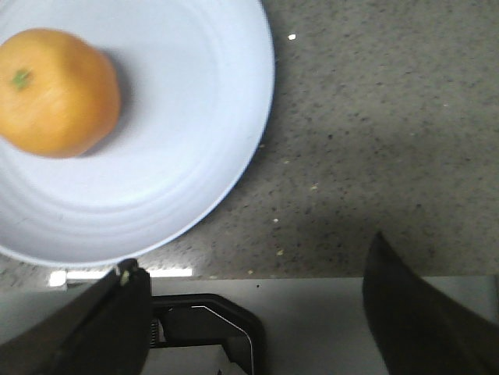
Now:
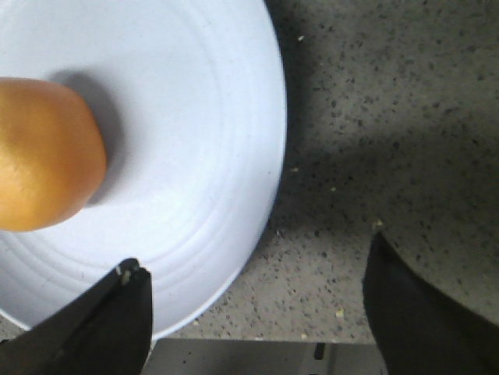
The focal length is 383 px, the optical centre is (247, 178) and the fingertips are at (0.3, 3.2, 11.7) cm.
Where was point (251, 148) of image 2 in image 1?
[236, 123]
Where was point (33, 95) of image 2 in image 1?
[86, 45]
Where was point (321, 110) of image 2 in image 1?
[285, 108]
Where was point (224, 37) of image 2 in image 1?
[228, 46]
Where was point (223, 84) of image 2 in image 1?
[220, 78]
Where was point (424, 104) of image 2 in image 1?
[349, 113]
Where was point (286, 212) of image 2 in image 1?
[251, 177]
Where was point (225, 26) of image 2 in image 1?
[230, 40]
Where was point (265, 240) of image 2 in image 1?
[231, 196]
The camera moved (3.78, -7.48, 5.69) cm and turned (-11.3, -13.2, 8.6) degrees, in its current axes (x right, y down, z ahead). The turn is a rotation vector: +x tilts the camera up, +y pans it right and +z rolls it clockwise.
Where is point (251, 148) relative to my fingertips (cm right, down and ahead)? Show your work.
Match in image 1: (236, 123)
Lens distortion: small
Without the rotation = (236, 123) rotated by (11.3, 13.2, -8.6) degrees = (312, 36)
Disparity in y = 36 - 148 = -112 px
Pixels from centre = 36 - 178 = -142 px
Depth = (focal length * move down - pixels from centre * move ahead) / disparity = (383 * (-7.48) - (-142) * 5.69) / (-112) = (-2864.84 - (-807.98)) / (-112) = -2056.86 / (-112) = 18.4 cm
Right of the camera = (x - centre x) * depth / focal length = (251 - 247) * 18.4 / 383 = 0.2 cm
Down from the camera = (y - centre y) * depth / focal length = (148 - 178) * 18.4 / 383 = -1.4 cm
From the fingertips = (right, down, depth) - fingertips = (0.2, -1.4, 18.4) - (0.3, 3.2, 11.7) = (-0.1, -4.6, 6.7) cm
Would closing now pinch that exact spot? no
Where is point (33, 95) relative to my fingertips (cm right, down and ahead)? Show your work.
Match in image 1: (86, 45)
Lens distortion: small
Without the rotation = (86, 45) rotated by (11.3, 13.2, -8.6) degrees = (150, -13)
Disparity in x = 150 - 33 = 117 px
Pixels from centre = 150 - 247 = -97 px
Depth = (focal length * move right - pixels from centre * move ahead) / disparity = (383 * 3.78 - (-97) * 5.69) / 117 = (1447.74 - (-551.93)) / 117 = 1999.67 / 117 = 17.1 cm
Right of the camera ~ -9.4 cm
Down from the camera ~ -3.6 cm
From the fingertips = (right, down, depth) - fingertips = (-9.4, -3.6, 17.1) - (0.3, 3.2, 11.7) = (-9.7, -6.8, 5.4) cm
Would closing now pinch that exact spot? no
